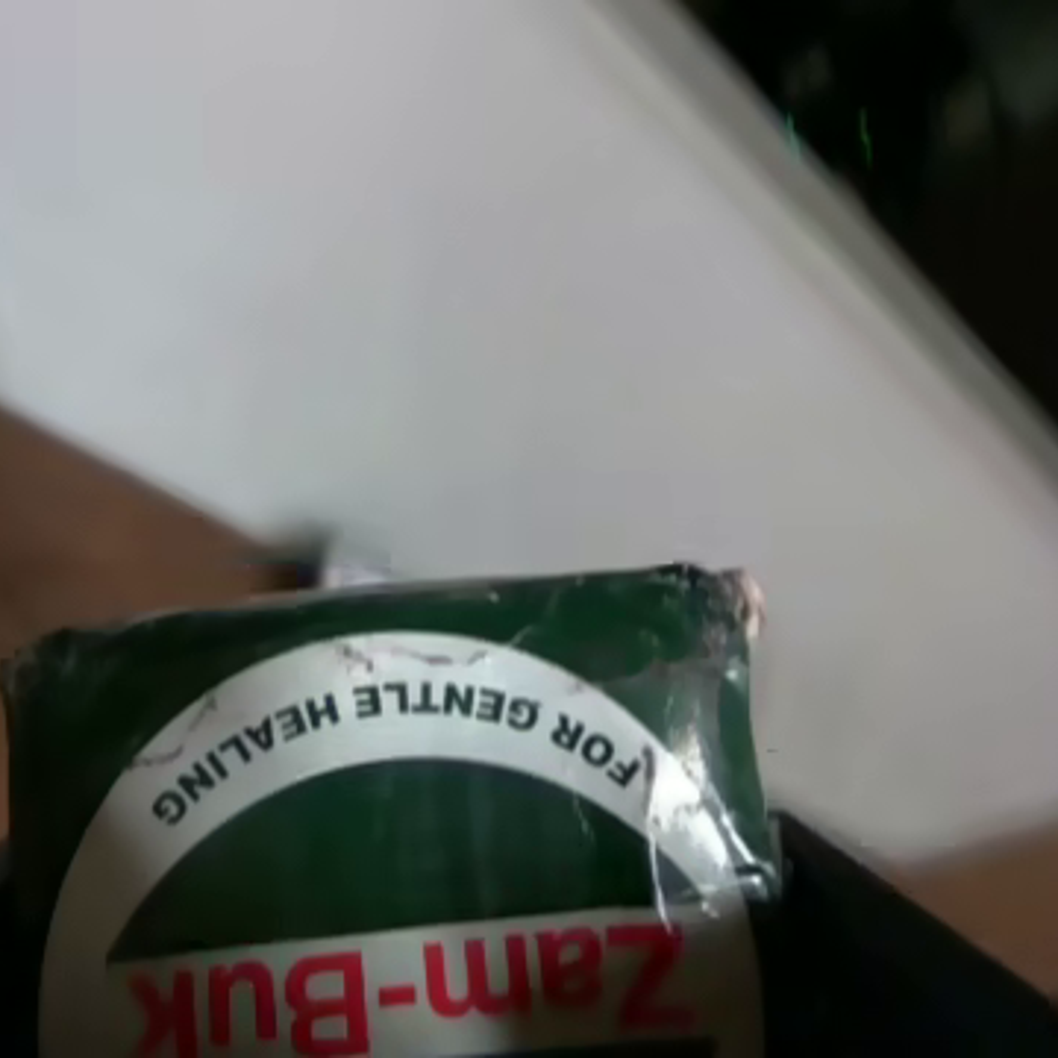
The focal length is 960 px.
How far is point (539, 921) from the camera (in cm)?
7.3
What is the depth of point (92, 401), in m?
0.542
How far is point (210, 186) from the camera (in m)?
0.438
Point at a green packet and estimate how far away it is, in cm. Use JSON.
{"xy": [395, 827], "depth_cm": 7.4}
